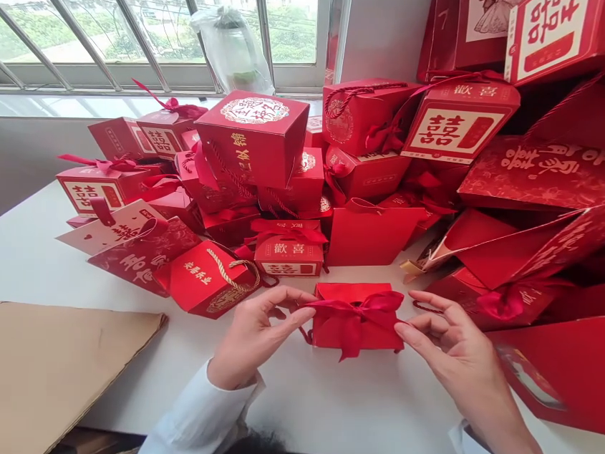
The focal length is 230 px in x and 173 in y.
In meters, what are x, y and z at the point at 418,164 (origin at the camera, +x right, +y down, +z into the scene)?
(0.173, -0.123, 0.342)

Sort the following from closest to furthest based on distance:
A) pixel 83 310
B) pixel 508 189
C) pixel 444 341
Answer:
1. pixel 444 341
2. pixel 508 189
3. pixel 83 310

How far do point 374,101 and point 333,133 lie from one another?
8.7 centimetres

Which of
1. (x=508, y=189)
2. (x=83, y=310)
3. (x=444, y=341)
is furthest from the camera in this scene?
(x=83, y=310)

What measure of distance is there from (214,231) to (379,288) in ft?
0.869

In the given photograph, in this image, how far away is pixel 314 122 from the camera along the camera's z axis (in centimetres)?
39.0

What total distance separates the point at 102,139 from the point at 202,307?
46.5 centimetres

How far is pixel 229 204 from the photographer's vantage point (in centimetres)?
34.6

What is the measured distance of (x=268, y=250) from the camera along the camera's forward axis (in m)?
0.305

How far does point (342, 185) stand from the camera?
14.65 inches

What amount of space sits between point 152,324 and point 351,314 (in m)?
0.271

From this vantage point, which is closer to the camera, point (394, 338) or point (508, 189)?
point (394, 338)

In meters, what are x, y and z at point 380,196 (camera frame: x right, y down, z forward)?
(0.132, -0.068, 0.387)

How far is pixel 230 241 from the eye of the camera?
37.8cm

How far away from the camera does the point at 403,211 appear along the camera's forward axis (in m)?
0.288

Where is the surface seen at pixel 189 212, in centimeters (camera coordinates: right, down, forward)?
(-19.0, -3.3, 38.1)

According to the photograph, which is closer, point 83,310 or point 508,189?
point 508,189

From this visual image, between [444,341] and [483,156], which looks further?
[483,156]

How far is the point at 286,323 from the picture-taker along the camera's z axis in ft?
0.715

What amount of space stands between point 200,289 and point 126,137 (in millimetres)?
411

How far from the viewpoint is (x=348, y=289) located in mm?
267

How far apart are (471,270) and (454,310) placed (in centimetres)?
9.5

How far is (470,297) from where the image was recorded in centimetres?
28.4
